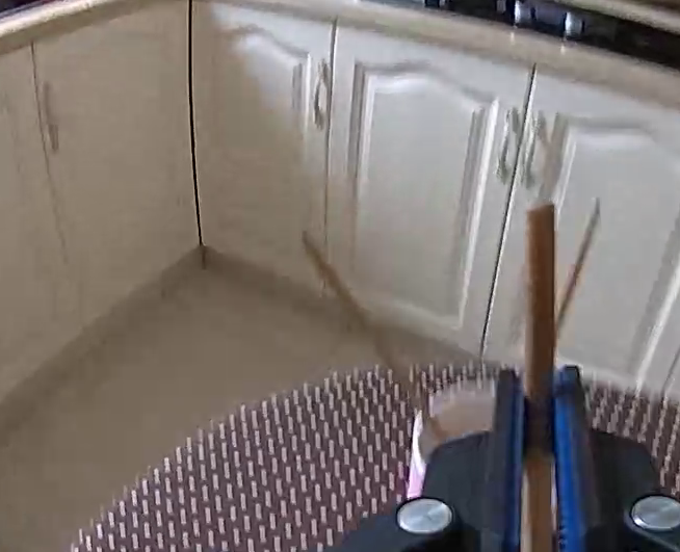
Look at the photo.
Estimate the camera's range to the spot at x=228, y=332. The depth is 1.536 metres.
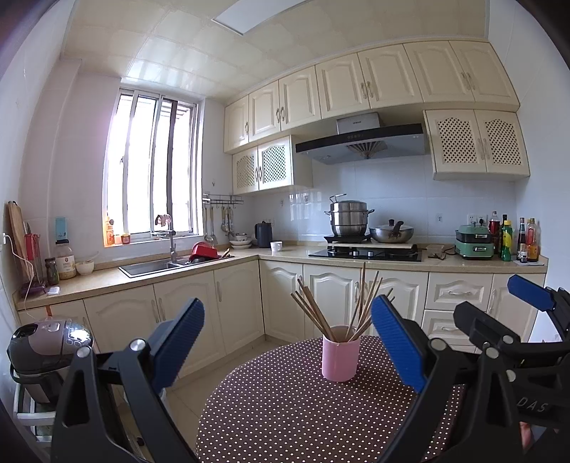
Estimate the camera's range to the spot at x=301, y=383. The depth is 0.406 metres.
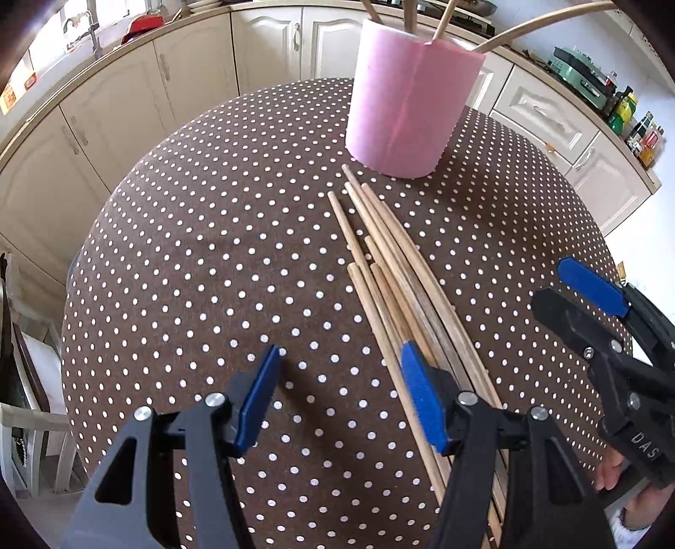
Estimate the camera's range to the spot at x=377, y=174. The depth is 0.181 metres.
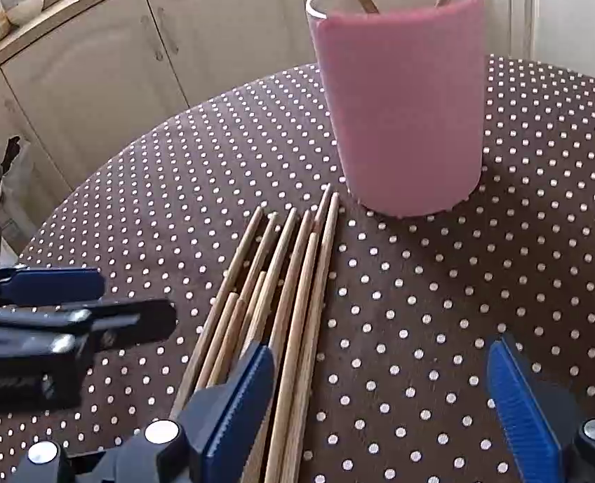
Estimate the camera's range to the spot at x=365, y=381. The depth is 0.167 metres.
